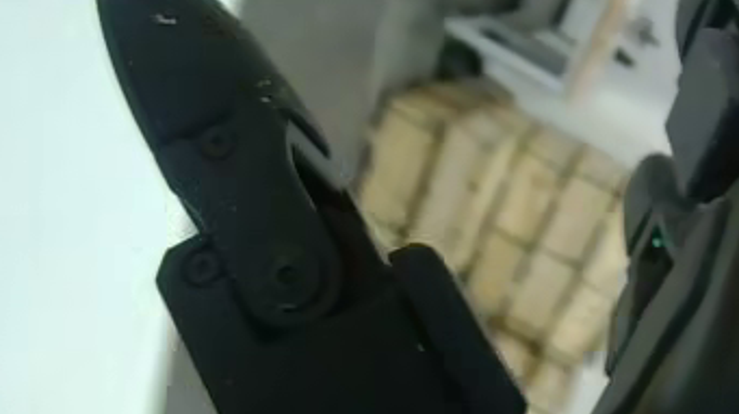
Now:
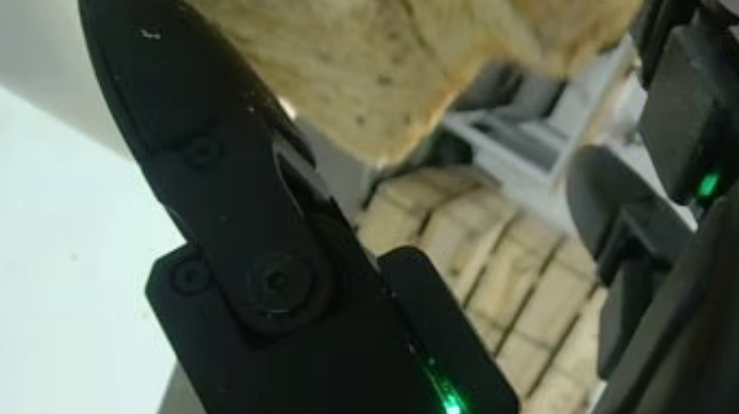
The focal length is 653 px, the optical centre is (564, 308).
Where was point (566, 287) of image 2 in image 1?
[588, 198]
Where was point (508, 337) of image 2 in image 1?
[531, 253]
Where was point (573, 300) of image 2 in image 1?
[596, 211]
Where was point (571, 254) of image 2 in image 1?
[590, 165]
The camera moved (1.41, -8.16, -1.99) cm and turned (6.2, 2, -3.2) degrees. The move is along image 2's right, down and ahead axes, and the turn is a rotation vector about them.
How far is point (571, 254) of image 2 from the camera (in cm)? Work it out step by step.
Match in image 1: (590, 165)
Lens distortion: small
With the camera's turn undone = (590, 165) rotated by (-6.2, -2, 3.2) degrees = (573, 239)
Shift in y = 239 - 254 = -15 px
Pixels from centre = 239 - 308 = -69 px
Depth = (focal length * move down - pixels from centre * move ahead) / shift = (653 * (-8.16) - (-69) * (-1.99)) / (-15) = (-5328.48 - 137.31) / (-15) = -5465.79 / (-15) = 364.4 cm
